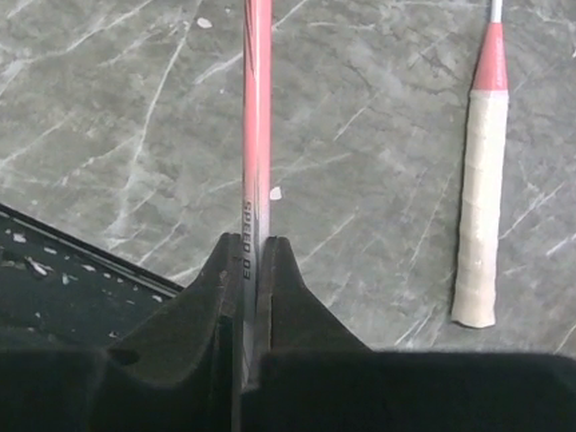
(1) From the camera's point of view, which is nearer: pixel (x=573, y=31) or pixel (x=298, y=250)?
Solution: pixel (x=298, y=250)
(2) Guess how far pixel (x=405, y=84) is from the lens.
Solution: ~37.2 cm
(3) From where this photo was taken, how far away is pixel (x=294, y=20)?
Solution: ~33.1 cm
(4) Tell me the distance from the camera to pixel (x=229, y=7).
Solution: ~31.2 cm
